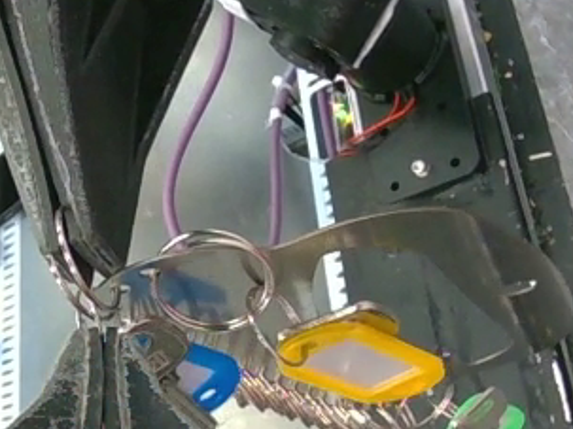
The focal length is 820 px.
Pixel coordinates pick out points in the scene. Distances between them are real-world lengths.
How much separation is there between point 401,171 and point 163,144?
0.764 ft

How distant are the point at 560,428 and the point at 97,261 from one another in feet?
1.19

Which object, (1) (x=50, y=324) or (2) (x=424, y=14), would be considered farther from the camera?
(1) (x=50, y=324)

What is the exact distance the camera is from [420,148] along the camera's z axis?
536 millimetres

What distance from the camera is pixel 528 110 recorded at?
1.716 feet

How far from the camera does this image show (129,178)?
16.1 cm

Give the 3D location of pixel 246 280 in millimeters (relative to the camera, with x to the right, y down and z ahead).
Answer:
(-9, 13, 166)

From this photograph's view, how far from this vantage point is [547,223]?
0.49m

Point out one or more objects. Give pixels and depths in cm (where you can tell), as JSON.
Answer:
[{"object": "yellow tag", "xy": [360, 358]}, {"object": "grey strap", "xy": [451, 244]}, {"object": "blue-headed key", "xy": [210, 377], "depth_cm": 16.5}, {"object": "chain", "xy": [299, 405]}, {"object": "green tag", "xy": [485, 424]}, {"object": "large ring", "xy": [205, 282]}]

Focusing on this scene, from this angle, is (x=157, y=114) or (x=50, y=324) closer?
(x=157, y=114)

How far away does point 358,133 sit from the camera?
569 mm

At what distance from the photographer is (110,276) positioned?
0.15 meters

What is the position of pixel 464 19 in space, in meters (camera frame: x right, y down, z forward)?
(0.108, -0.123, 0.555)

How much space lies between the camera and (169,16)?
184mm

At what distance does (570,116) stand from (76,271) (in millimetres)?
408

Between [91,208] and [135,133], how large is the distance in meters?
0.03

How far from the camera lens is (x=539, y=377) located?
46.4 cm
